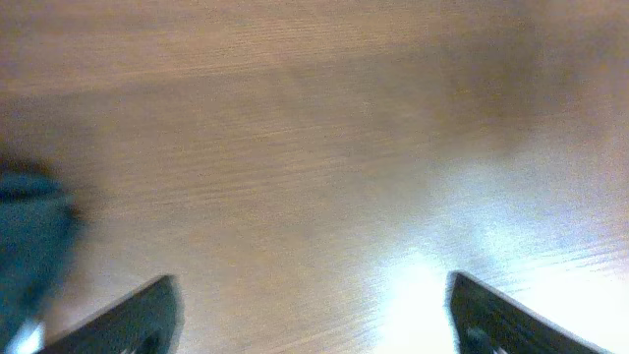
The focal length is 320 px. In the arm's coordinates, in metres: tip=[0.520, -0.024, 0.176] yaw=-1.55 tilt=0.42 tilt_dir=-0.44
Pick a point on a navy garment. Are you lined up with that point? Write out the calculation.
Navy garment: at (37, 221)
Spot straight below the gripper: (271, 198)
Error right in the picture ≈ -0.168 m
Error up in the picture ≈ -0.011 m
Picture right, in the arm's axes = (cos(yaw), sin(yaw)) = (cos(-1.55), sin(-1.55)) = (0.021, -1.000)
Picture up, in the arm's axes = (-sin(yaw), cos(yaw)) = (1.000, 0.021)
Move = error right × picture right + error up × picture up = -0.168 × (0.021, -1.000) + (-0.011) × (1.000, 0.021) = (-0.015, 0.168) m
Target = tip + move = (0.520, -0.024) + (-0.015, 0.168) = (0.505, 0.144) m
Distance to move = √((-0.015)² + 0.168²) = 0.169 m
Lined up (within 0.02 m)? 0.169 ≥ 0.02, so no
